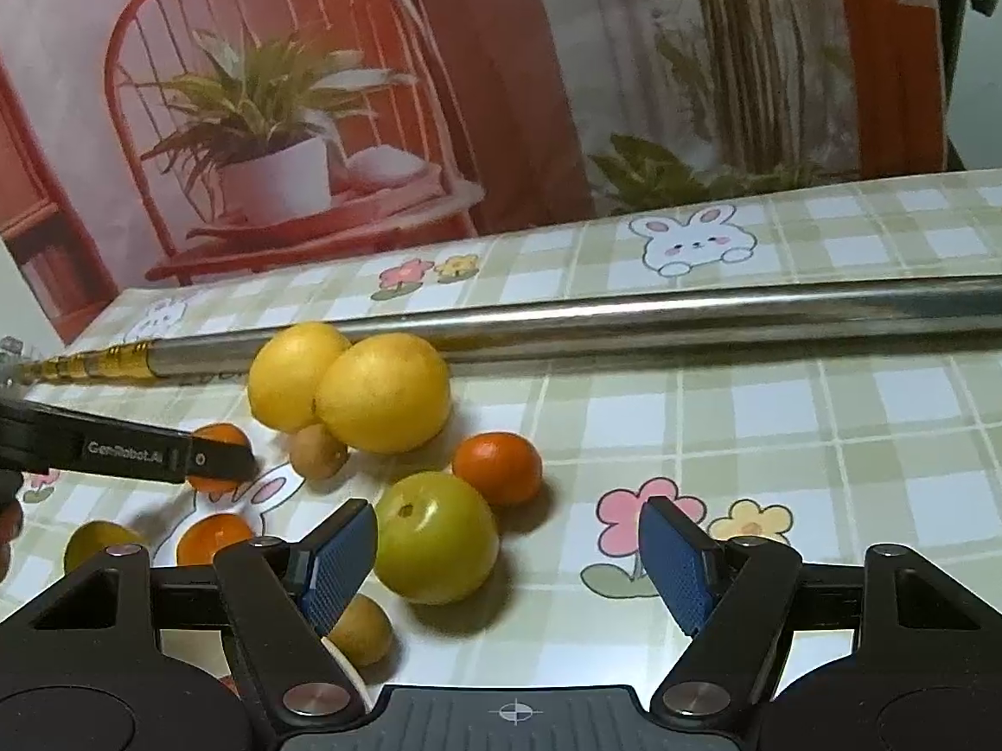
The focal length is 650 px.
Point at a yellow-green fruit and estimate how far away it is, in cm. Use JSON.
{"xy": [290, 365], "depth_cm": 30.7}
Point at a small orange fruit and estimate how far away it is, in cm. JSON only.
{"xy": [501, 466], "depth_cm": 24.1}
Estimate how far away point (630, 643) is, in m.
0.196
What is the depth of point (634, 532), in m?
0.232
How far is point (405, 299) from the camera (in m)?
0.424
